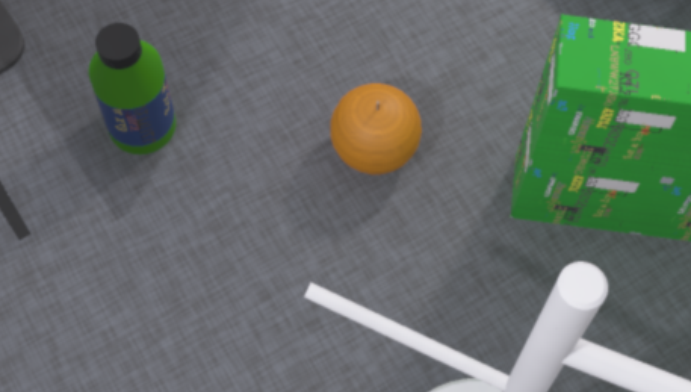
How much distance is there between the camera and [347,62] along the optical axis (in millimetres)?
968

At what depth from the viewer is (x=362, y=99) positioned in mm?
884

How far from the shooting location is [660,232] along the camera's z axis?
0.900 meters

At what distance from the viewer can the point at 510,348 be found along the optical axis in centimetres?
87.1

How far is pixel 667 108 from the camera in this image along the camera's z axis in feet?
2.397

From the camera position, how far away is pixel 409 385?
86.0 centimetres
